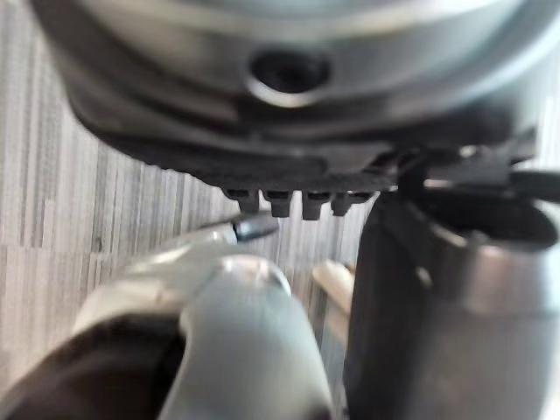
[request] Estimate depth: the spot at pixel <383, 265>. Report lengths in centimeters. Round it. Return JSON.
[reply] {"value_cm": 6}
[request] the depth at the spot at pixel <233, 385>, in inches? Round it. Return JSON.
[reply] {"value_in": 5}
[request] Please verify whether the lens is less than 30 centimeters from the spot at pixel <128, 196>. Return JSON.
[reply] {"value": false}
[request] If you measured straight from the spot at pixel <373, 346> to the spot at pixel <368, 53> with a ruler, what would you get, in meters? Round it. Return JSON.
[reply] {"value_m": 0.06}
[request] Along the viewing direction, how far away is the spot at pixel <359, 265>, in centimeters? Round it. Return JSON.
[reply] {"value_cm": 7}
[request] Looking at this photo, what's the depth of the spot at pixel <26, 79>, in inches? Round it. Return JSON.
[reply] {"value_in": 21}
